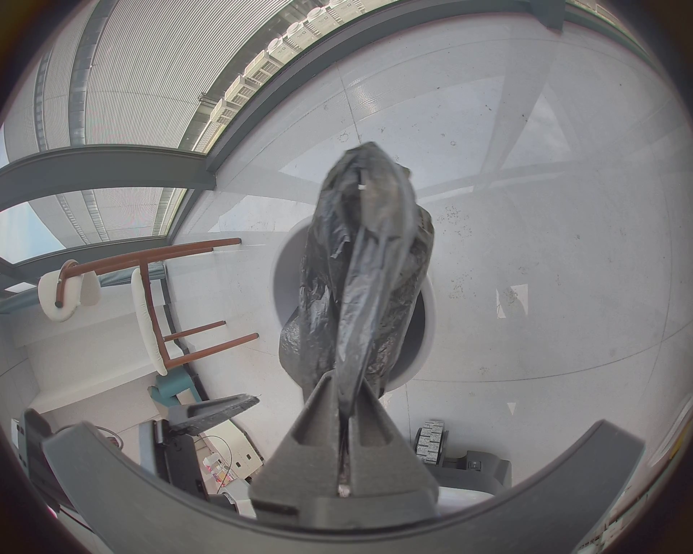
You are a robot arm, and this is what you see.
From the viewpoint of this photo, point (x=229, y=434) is 1.494 metres away.
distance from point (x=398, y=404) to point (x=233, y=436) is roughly 2.213 metres
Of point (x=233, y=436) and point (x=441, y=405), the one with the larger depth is point (x=233, y=436).
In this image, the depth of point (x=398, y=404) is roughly 0.464 metres.
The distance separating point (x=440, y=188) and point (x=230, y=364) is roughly 1.450 metres.
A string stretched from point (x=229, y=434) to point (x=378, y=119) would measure 2.769 metres.
